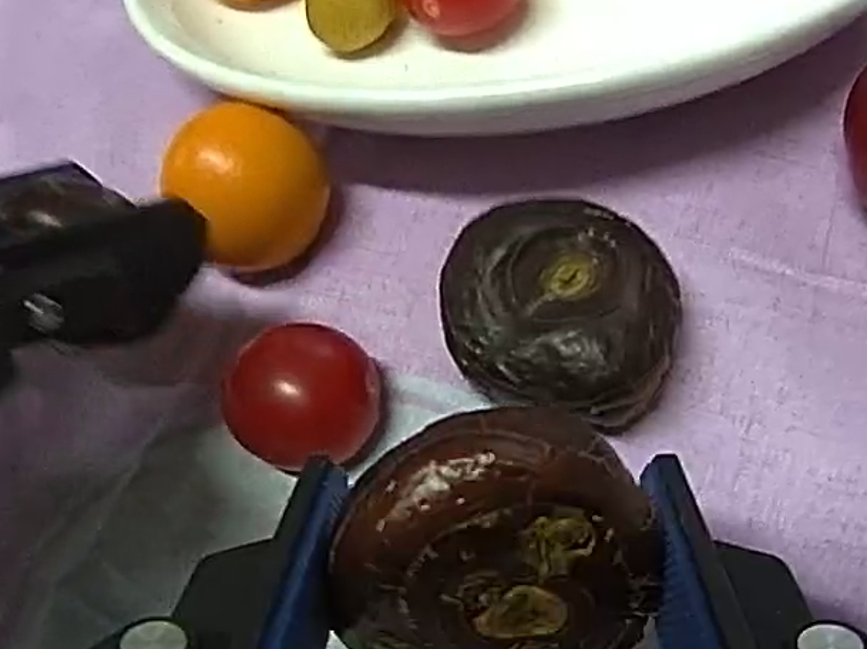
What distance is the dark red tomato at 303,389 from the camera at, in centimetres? about 15.5cm
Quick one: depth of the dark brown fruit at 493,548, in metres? about 0.096m
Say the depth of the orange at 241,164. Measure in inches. about 7.0in
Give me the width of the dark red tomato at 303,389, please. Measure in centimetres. about 3.0cm
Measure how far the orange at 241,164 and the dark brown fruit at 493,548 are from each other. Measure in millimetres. about 110mm
